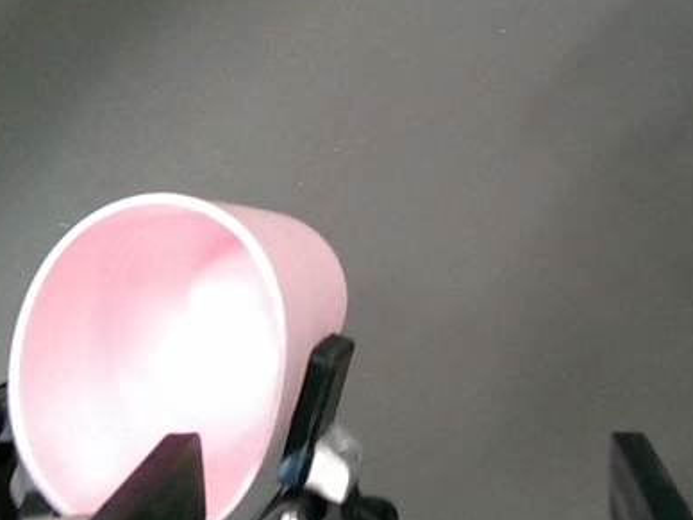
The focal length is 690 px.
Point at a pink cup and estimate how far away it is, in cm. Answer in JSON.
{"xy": [177, 313], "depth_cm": 23.3}
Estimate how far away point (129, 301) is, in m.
0.220
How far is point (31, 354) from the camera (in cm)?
18.6
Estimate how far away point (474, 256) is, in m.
0.585
